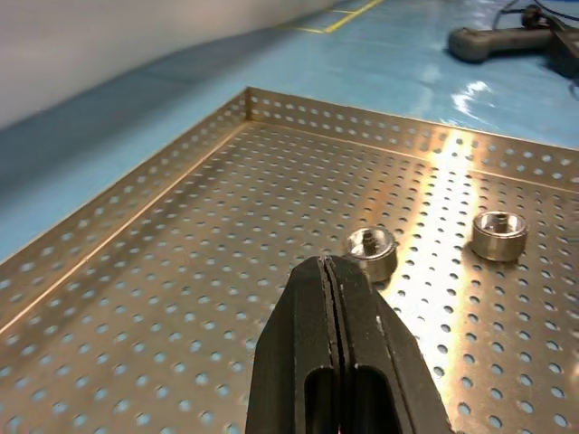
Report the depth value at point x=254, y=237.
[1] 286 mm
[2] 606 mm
1

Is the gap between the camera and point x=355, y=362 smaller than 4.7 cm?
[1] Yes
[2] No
2

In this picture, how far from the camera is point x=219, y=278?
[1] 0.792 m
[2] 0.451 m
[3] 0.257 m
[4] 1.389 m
3

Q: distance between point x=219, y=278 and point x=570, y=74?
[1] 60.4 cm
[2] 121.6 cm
1

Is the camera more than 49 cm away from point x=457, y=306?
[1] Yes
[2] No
2

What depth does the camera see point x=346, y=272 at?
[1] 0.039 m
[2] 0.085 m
2

